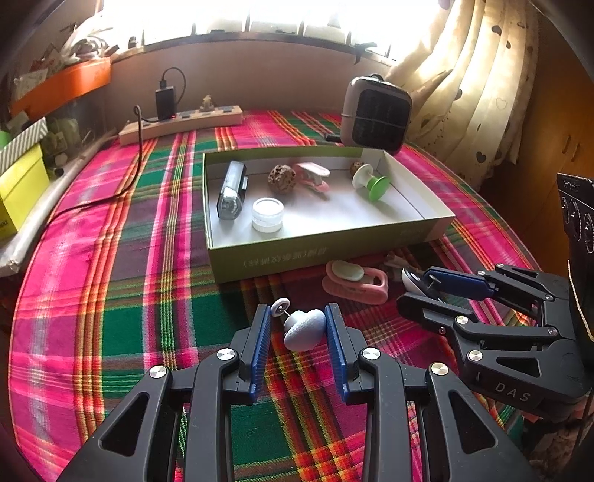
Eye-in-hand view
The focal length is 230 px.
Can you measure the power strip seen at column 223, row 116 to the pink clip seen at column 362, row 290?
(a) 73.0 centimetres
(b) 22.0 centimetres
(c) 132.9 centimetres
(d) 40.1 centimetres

d

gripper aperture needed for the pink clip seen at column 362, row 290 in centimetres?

2.4 centimetres

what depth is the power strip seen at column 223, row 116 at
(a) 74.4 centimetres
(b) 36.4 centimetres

b

